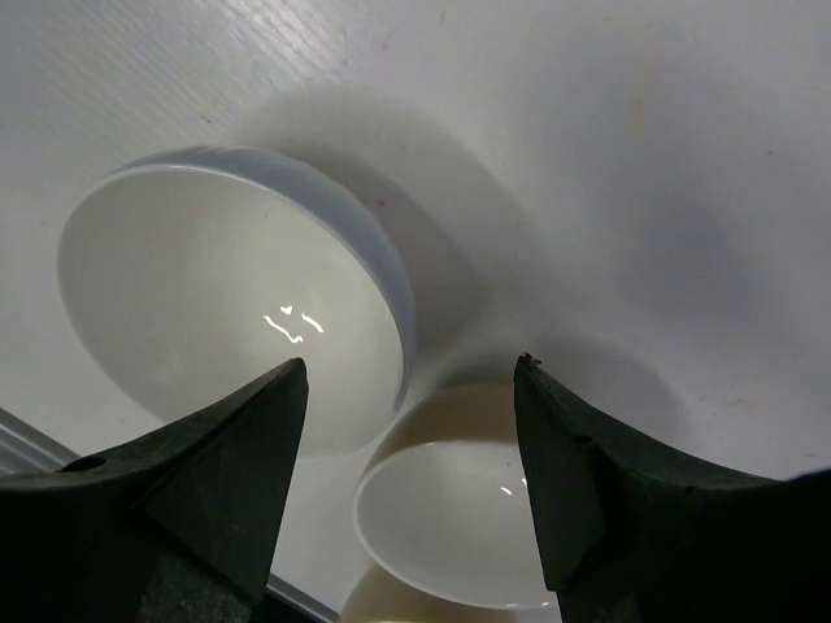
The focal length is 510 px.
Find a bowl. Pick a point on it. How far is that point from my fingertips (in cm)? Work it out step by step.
Where the fingertips would meet: pixel (407, 372), depth ≈ 14.9 cm
Bowl: pixel (214, 265), depth ≈ 22.2 cm
Ahead = object depth − fingertip depth = 22.2 − 14.9 = 7.3 cm
Right of the fingertips ≈ -8.7 cm
Down from the fingertips ≈ -3.8 cm
Straight-line distance = √(ahead² + right² + down²) = √(7.3² + (-8.7)² + (-3.8)²) = 12.0 cm
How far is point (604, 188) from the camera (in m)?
0.187
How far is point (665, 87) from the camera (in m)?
0.166
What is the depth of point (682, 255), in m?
0.196
